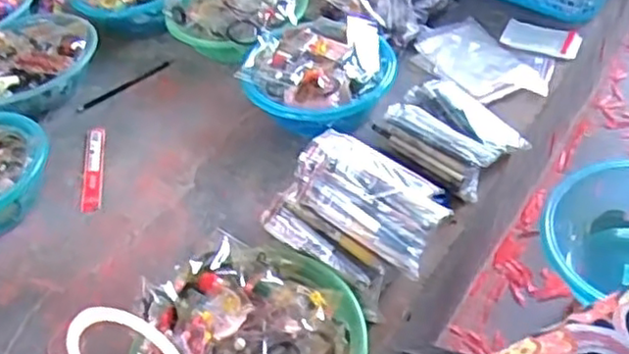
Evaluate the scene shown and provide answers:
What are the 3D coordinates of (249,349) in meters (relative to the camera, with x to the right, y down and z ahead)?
(-0.066, 0.175, 0.700)

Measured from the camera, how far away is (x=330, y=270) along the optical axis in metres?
0.767

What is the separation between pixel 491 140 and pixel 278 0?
460 millimetres

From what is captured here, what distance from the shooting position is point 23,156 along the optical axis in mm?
963

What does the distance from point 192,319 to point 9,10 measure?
82.2 cm

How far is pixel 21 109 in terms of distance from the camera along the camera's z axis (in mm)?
1063

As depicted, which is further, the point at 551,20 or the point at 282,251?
the point at 551,20

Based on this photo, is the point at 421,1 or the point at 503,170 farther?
the point at 421,1

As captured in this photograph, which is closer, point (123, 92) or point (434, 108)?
point (434, 108)

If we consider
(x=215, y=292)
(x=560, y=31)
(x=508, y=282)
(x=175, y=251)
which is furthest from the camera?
(x=560, y=31)

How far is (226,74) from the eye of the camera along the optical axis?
113.7 centimetres

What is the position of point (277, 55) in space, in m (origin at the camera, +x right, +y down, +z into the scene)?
(-0.056, -0.185, 1.031)

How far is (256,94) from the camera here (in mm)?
983

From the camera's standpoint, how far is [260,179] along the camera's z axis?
0.963m

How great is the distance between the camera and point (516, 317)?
3.269 ft

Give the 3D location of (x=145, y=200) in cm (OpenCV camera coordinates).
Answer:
(-23.8, 3.3, 96.7)

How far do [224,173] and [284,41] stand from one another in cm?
23.4

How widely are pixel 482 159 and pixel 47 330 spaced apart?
0.577m

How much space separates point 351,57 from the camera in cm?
103.3

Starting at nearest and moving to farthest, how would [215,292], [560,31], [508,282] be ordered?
[215,292], [508,282], [560,31]

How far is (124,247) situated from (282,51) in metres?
0.373

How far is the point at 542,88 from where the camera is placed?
1.053 metres

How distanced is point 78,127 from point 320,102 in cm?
40.7
